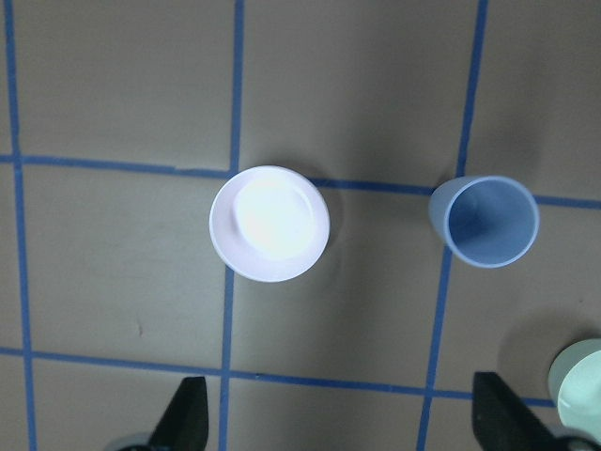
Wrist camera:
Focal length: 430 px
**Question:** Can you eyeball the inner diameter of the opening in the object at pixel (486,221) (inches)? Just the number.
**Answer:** 3.0

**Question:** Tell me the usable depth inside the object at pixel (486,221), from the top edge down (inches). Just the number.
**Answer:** 3.4

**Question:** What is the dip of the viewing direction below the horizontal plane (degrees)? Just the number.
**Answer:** 76

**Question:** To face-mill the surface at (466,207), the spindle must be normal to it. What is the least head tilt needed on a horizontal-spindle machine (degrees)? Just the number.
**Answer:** 88

